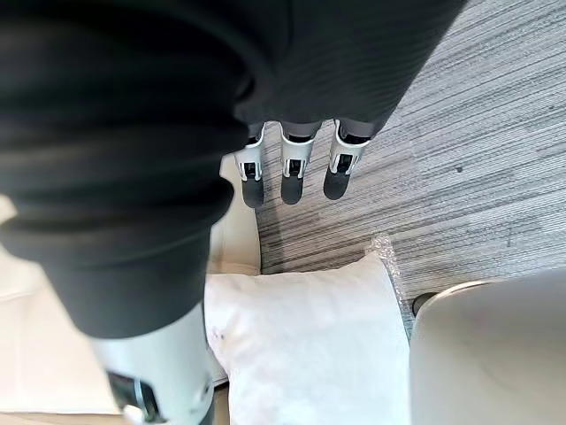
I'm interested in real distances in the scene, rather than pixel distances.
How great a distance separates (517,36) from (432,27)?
0.74m

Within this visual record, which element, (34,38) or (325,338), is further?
(325,338)

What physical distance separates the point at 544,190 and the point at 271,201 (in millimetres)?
568

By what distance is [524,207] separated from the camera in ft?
1.60

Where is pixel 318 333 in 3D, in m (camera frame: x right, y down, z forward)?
(0.061, 0.155, 0.377)

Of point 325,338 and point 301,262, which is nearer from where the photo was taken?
point 325,338

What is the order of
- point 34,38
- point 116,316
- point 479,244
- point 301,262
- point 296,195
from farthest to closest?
point 301,262, point 479,244, point 296,195, point 116,316, point 34,38

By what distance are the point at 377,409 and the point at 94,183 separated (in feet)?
1.51

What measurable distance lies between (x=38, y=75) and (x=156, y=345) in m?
0.06

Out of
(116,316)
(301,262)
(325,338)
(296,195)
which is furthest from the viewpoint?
(301,262)

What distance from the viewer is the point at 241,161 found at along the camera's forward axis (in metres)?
0.15

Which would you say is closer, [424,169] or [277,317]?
[277,317]

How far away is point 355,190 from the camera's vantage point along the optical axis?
2.100ft

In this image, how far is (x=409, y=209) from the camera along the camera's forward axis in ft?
1.90

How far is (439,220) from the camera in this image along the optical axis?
0.55 metres

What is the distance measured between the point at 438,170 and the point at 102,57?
0.64 meters

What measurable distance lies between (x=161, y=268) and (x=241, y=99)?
46 millimetres

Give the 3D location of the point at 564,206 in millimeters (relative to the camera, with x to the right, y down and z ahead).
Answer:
(508, -29, 459)

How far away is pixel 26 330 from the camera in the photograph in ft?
1.58

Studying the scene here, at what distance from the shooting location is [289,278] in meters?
0.43

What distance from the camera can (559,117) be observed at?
0.48m

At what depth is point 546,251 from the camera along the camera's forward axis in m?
0.46

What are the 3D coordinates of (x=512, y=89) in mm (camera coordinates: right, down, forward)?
(471, -266, 524)
